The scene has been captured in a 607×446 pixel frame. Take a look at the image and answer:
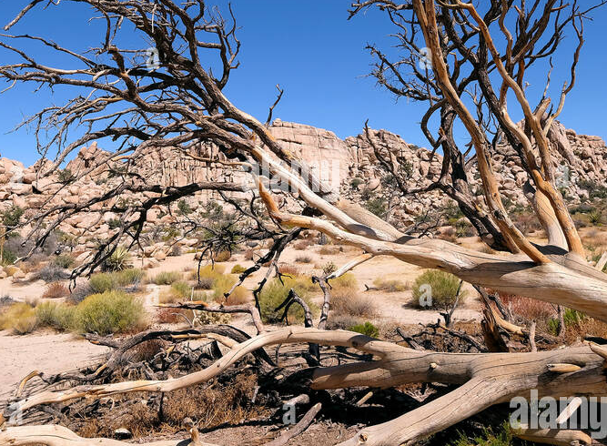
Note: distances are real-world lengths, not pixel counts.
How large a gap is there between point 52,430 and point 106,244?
6.11 feet

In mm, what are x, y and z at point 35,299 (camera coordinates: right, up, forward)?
(-7874, -2225, 15040)

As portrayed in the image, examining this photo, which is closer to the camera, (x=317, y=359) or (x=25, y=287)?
(x=317, y=359)

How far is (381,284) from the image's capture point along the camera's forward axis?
15610 millimetres

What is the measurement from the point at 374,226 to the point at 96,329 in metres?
7.68

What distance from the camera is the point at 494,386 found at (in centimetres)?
388

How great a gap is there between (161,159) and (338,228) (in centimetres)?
191

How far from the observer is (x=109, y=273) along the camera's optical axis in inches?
683

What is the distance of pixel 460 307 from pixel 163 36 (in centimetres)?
1006

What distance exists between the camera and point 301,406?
553 centimetres

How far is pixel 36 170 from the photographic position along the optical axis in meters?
4.17

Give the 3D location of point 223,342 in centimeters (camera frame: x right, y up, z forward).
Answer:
(-81, -120, 518)

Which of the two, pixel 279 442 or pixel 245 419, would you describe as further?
pixel 245 419

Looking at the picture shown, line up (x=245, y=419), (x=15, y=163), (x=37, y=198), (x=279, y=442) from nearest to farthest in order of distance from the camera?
(x=279, y=442) < (x=245, y=419) < (x=37, y=198) < (x=15, y=163)

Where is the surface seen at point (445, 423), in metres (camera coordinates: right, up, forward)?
(1.04, -1.48, 3.87)

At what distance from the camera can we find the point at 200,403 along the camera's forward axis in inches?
227

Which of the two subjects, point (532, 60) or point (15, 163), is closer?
point (532, 60)

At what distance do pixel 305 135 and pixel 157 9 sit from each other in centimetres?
7274

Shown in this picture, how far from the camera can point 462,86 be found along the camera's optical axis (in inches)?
215

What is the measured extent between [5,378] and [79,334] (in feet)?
7.73

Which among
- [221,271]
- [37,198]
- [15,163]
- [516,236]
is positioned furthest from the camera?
[15,163]

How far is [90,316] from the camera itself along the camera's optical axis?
10406mm

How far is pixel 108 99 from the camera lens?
462 centimetres
